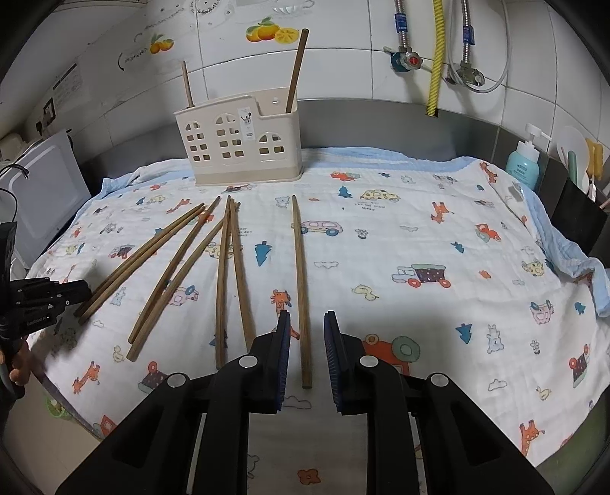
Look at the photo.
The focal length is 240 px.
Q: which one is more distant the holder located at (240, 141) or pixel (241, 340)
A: holder located at (240, 141)
